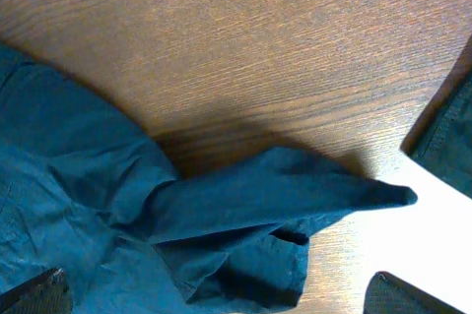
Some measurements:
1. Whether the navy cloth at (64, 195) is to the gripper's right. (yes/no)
No.
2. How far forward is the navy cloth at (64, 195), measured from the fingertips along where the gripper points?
~22.5 cm.
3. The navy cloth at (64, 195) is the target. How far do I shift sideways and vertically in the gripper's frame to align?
16.6 cm to the left / 9.6 cm down.
